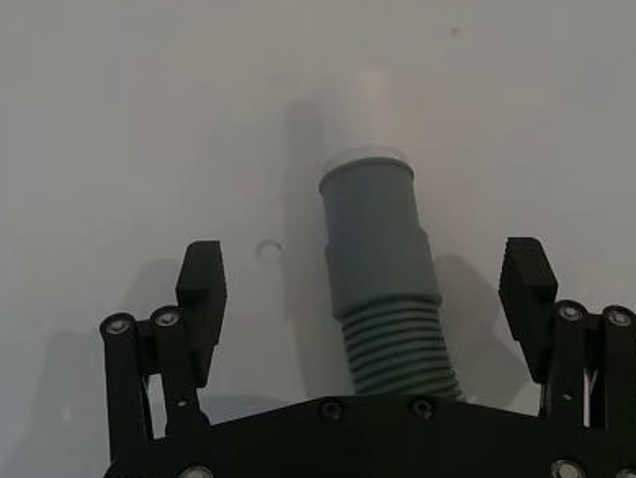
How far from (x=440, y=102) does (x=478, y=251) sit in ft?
0.163

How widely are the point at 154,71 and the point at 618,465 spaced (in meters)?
0.186

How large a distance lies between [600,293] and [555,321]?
0.036m

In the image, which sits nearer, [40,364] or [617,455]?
[617,455]

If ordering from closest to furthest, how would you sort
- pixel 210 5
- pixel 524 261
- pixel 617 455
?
pixel 617 455 → pixel 524 261 → pixel 210 5

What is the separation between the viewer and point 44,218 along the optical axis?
0.210 metres

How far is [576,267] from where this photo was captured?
0.581 ft

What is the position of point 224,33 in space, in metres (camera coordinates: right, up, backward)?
(-0.033, 0.073, -0.224)

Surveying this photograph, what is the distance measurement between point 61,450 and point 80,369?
0.073 ft

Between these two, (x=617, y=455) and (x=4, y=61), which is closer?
(x=617, y=455)

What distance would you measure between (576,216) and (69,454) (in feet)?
0.516

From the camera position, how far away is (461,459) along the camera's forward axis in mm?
110

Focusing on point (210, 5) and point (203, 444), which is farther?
point (210, 5)

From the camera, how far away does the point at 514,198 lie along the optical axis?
187mm

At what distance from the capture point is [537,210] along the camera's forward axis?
184 millimetres

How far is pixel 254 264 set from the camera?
0.196 m

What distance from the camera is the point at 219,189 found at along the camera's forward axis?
207mm

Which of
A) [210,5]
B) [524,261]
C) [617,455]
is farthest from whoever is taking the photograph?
[210,5]

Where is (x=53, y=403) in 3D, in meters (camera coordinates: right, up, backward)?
(-0.076, -0.047, -0.190)

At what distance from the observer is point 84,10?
239 millimetres

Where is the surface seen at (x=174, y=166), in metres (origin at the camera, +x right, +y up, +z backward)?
(-0.047, 0.024, -0.211)

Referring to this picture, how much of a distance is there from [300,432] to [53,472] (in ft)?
0.333

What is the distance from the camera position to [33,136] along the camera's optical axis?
0.222 meters
